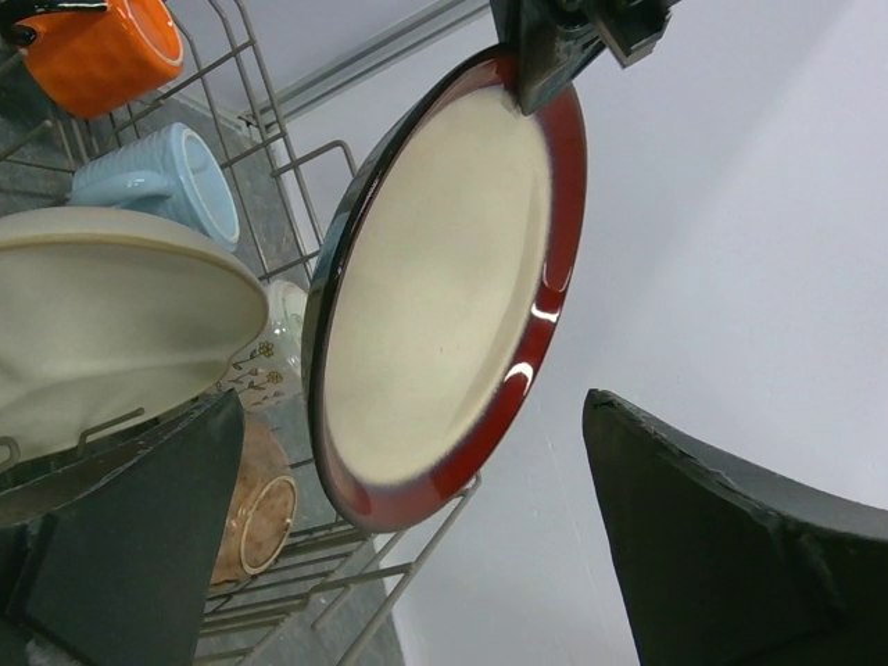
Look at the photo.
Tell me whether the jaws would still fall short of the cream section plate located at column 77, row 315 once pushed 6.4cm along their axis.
yes
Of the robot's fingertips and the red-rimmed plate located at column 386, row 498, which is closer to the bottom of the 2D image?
The red-rimmed plate located at column 386, row 498 is closer to the bottom edge than the robot's fingertips.
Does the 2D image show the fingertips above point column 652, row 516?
Yes.
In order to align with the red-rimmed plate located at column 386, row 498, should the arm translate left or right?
Left, no doubt.
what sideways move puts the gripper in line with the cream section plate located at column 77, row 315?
Estimate: 6in left.
